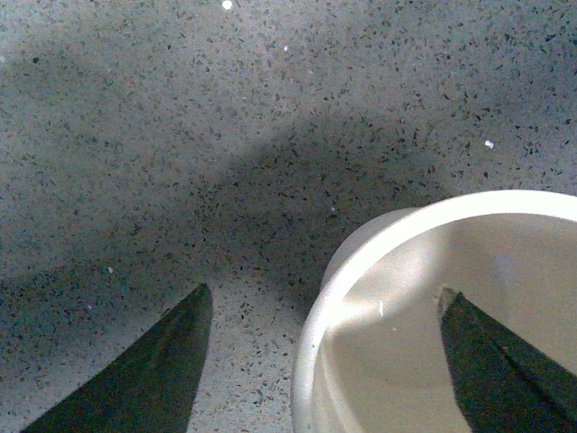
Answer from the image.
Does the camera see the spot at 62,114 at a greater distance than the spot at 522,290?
yes
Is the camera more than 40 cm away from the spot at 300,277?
no
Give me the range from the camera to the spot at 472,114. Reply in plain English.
The camera is 15.2 cm from the spot at 472,114.
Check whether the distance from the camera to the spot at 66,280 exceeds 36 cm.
no
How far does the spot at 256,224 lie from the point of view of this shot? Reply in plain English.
About 15.9 cm.
